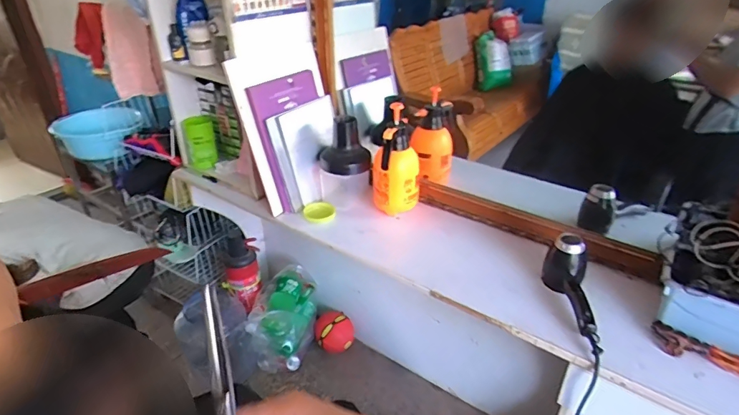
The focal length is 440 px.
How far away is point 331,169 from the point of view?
4.233 ft

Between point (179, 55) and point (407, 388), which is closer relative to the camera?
point (179, 55)

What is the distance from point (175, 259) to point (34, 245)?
72.4 cm

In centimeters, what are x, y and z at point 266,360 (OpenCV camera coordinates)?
(-38.9, 57.4, 166.6)

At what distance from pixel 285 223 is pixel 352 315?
67.7 centimetres

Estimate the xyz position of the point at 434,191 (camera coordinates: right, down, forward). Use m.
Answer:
(0.186, -0.046, 1.270)

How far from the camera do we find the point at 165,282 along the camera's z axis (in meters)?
2.040

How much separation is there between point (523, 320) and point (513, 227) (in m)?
0.321

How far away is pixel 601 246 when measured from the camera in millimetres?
1050

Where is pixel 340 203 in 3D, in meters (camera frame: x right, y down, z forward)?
(-0.087, -0.012, 1.329)

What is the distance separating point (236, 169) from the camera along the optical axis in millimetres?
1466

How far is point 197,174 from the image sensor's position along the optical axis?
1.494 metres

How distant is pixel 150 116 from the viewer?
1.832 meters

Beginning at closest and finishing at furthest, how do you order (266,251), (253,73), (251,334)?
1. (253,73)
2. (251,334)
3. (266,251)

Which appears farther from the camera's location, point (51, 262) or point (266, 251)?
point (266, 251)

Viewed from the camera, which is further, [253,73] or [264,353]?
[264,353]

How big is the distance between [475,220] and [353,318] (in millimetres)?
755

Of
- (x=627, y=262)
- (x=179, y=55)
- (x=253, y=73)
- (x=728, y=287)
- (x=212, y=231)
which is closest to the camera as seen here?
(x=728, y=287)

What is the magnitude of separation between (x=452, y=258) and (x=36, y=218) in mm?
1171

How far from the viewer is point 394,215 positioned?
1.267 meters

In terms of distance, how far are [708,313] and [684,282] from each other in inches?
2.46

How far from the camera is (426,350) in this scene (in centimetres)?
157.8

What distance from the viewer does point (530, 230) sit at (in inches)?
45.52
